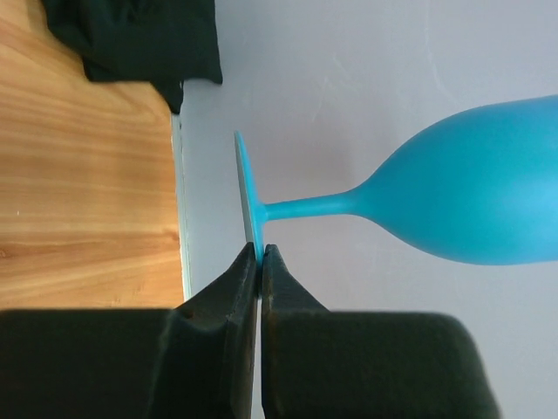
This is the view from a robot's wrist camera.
Can you estimate how far the surface at <49, 57> is from the counter at pixel <78, 192>?

approximately 0.09 meters

Estimate the camera's range to the counter at pixel <78, 192>.

approximately 0.23 meters

Which object lies further away from the lens, the surface at <412, 45> or the surface at <43, 270>?

the surface at <412, 45>

Estimate how far from the lens the surface at <49, 57> is.

approximately 0.22 meters

Distance of the surface at <394, 175> from the lens?

approximately 0.15 meters

Going by depth from the camera, is the surface at <180, 291> the nearer one relative to the surface at <87, 92>? True or false?

false

So how far away from us is the surface at <237, 240> in this picture?

approximately 0.36 meters

